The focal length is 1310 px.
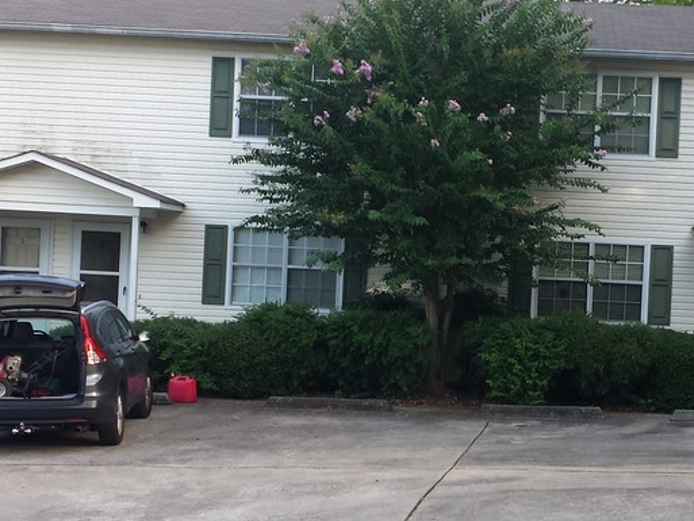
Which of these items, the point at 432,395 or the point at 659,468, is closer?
the point at 659,468

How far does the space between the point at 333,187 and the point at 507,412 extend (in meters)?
3.90

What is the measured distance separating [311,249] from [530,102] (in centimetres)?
446

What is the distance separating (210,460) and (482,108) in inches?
275

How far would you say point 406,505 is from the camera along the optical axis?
11.2m

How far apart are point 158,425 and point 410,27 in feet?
21.3

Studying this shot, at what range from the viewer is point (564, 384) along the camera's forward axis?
60.7ft

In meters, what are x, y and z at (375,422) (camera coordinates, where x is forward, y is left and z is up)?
(16.96, -0.37, -2.10)

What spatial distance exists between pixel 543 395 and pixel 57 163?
25.8 feet

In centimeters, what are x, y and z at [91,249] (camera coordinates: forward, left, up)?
(2147, 403, 17)

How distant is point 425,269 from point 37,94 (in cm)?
716

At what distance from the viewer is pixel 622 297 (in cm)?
2014

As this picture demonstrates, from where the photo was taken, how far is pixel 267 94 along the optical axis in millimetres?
20680

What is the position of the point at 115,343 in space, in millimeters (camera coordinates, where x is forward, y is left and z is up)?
(15440, 2629, -950)

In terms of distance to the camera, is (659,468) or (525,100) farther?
(525,100)

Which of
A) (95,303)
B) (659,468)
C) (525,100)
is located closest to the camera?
(659,468)

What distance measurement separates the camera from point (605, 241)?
66.0 ft

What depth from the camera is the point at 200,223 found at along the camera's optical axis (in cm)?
2100

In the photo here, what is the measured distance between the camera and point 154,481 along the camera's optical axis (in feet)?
41.8

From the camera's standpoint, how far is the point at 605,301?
2017 cm

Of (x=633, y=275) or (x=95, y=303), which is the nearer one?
(x=95, y=303)

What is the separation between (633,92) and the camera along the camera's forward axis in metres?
19.7

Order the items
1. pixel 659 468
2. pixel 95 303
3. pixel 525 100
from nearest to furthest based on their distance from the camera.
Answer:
pixel 659 468, pixel 95 303, pixel 525 100
